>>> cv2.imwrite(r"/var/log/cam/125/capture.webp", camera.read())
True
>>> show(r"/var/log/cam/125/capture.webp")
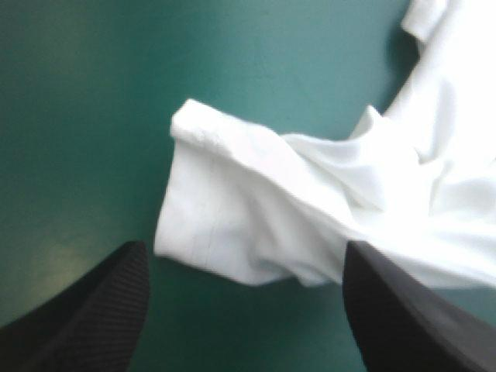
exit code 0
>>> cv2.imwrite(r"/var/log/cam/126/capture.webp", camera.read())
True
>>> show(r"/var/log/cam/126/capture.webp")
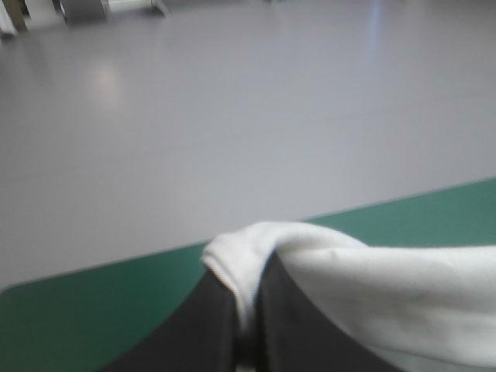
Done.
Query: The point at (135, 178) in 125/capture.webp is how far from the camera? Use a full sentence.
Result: The depth of the point at (135, 178) in 125/capture.webp is 7.1 inches.
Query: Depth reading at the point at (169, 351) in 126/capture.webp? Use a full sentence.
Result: Judging by eye, the point at (169, 351) in 126/capture.webp is 2.5 inches from the camera.
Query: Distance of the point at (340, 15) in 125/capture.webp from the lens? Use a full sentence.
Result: The z-distance from the camera to the point at (340, 15) in 125/capture.webp is 7.8 inches.
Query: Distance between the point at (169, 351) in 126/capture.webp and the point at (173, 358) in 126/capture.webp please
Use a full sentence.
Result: The vector from the point at (169, 351) in 126/capture.webp to the point at (173, 358) in 126/capture.webp has a length of 0.1 inches.
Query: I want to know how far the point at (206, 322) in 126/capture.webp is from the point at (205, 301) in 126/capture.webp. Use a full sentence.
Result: From the point at (206, 322) in 126/capture.webp to the point at (205, 301) in 126/capture.webp it is 0.3 inches.
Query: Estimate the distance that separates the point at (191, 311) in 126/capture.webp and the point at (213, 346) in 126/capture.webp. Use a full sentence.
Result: The Euclidean distance from the point at (191, 311) in 126/capture.webp to the point at (213, 346) in 126/capture.webp measures 0.5 inches.
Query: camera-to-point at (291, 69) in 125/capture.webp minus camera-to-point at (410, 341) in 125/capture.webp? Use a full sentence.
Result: Compared with the point at (410, 341) in 125/capture.webp, the point at (291, 69) in 125/capture.webp is farther from the lens by 4.5 inches.
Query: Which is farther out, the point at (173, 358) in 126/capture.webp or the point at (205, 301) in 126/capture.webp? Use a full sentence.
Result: Of the point at (173, 358) in 126/capture.webp and the point at (205, 301) in 126/capture.webp, the one sitting further away is the point at (205, 301) in 126/capture.webp.
